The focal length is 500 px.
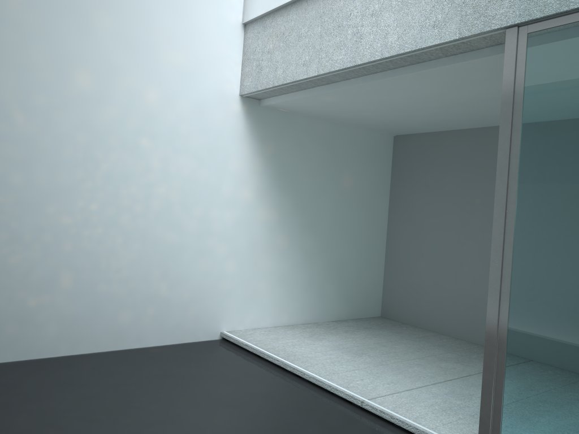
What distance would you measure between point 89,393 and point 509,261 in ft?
7.90

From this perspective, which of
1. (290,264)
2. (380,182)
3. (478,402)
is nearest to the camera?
(478,402)

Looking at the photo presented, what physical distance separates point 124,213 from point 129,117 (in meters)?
0.72

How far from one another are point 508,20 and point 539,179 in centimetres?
78

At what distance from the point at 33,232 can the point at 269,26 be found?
2352 millimetres

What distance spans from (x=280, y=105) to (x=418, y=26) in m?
1.81

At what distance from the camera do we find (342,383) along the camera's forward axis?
10.6 feet

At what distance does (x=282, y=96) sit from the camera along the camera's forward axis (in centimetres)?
419

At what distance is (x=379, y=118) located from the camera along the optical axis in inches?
183

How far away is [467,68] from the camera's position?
9.69 feet

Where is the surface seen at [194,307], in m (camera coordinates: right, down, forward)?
(-0.78, 0.89, 4.15)

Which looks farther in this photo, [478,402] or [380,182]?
[380,182]

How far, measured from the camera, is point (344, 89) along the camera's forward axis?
3.63 meters

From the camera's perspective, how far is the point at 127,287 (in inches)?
150

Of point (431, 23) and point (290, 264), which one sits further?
point (290, 264)

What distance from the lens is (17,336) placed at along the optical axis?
336 centimetres

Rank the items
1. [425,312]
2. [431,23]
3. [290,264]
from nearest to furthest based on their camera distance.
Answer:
[431,23] < [290,264] < [425,312]

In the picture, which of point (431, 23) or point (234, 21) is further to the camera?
point (234, 21)

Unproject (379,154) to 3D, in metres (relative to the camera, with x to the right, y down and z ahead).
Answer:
(0.97, -0.49, 5.42)

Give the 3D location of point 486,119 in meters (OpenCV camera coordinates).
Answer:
(1.71, -0.69, 4.34)

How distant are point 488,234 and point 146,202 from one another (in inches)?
119

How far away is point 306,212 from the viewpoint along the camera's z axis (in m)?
4.84

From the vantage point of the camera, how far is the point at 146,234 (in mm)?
3879
